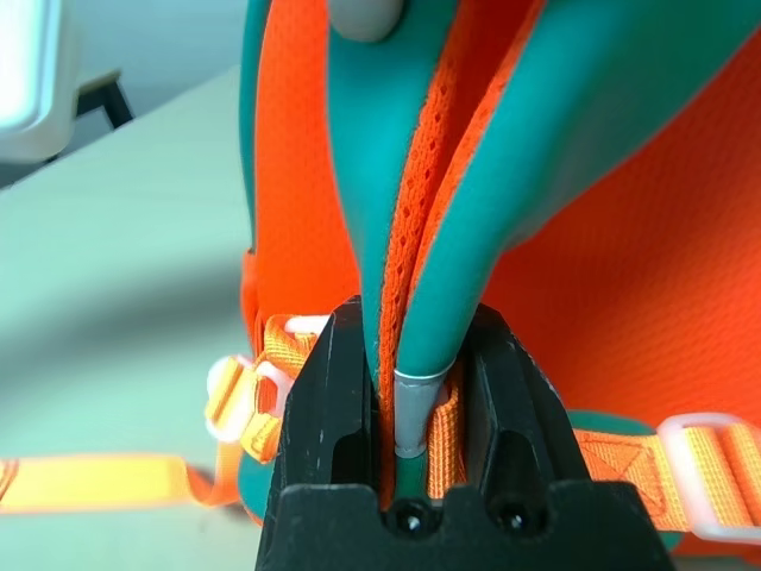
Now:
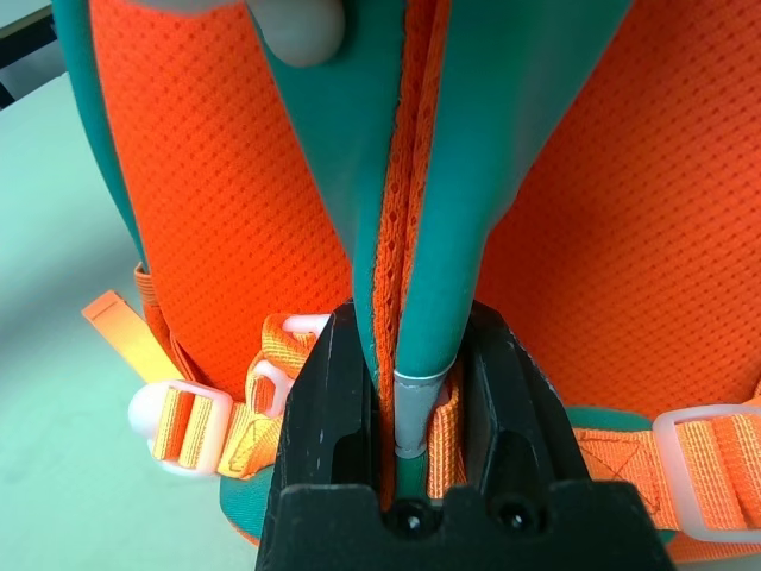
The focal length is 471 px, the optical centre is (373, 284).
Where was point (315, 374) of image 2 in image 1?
on the gripper
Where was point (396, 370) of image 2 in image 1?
moved
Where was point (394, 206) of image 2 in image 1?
moved
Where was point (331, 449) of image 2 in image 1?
on the gripper
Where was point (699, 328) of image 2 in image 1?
out of view
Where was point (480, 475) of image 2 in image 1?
on the gripper
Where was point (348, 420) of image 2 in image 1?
on the gripper
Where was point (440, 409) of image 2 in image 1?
moved
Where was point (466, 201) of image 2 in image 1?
moved
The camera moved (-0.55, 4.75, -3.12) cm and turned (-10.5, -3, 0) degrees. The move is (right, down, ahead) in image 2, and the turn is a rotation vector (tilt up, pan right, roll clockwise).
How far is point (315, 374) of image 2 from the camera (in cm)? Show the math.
Same point in image 1: it moves with the camera, so can't triangulate
Estimated depth ≈ 9.1 cm
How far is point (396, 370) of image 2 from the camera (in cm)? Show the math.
Same point in image 1: it moved, so can't triangulate
Estimated depth ≈ 8.9 cm
